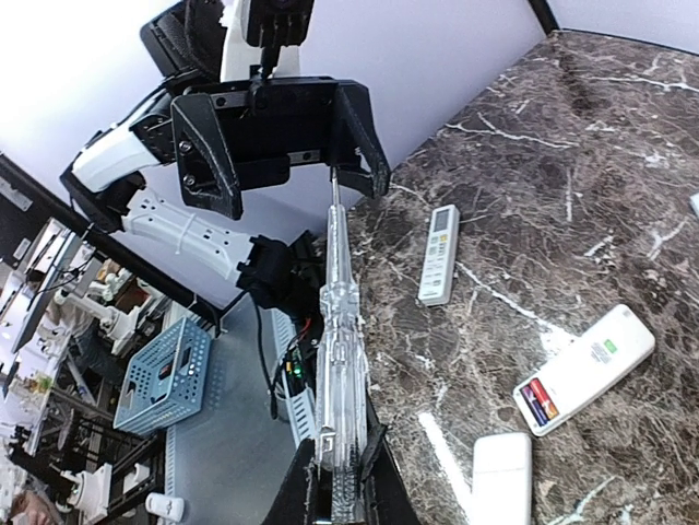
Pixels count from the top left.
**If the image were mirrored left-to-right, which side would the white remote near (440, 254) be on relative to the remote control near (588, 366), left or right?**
Right.

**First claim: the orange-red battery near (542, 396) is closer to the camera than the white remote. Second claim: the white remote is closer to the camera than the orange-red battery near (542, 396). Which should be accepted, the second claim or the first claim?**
The first claim.

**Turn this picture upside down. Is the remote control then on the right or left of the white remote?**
Left.

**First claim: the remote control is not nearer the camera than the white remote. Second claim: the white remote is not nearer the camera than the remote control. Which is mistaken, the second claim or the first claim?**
The first claim.

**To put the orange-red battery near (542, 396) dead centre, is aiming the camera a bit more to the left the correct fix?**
No.

